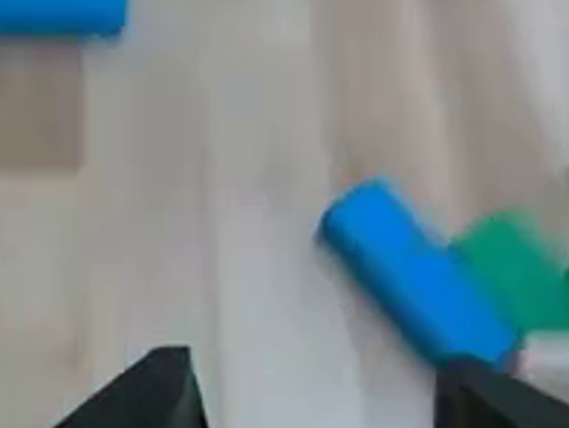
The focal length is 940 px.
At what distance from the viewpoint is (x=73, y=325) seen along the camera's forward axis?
0.303 m

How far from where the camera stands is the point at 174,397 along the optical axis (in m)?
0.089

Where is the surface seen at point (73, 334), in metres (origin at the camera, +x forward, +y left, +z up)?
(0.302, 0.069, -0.039)

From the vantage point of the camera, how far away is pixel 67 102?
1.120 ft

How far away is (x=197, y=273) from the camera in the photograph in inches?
12.43

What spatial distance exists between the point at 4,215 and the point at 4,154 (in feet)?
0.081

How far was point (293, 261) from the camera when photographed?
0.321m

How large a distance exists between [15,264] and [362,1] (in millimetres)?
172

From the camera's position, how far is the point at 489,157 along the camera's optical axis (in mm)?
348

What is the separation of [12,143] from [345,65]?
12.9 cm

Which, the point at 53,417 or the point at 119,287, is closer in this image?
the point at 53,417

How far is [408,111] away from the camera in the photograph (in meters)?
0.354

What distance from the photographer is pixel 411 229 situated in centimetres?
31.5

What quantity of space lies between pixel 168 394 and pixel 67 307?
0.740 ft

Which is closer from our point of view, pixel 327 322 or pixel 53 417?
pixel 53 417

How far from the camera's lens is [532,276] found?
12.24 inches

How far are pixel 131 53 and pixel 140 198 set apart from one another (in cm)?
6.2

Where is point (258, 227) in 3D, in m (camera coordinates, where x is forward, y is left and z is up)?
(0.326, 0.009, -0.005)

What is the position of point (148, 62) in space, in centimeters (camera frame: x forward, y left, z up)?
(35.4, 5.2, 5.8)

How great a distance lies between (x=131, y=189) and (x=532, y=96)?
157mm
